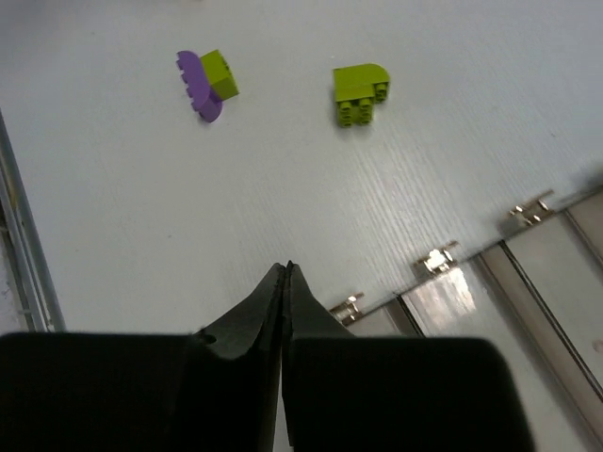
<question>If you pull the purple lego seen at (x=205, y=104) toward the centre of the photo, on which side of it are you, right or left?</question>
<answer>right</answer>
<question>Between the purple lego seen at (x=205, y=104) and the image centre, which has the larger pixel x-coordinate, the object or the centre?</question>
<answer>the centre</answer>
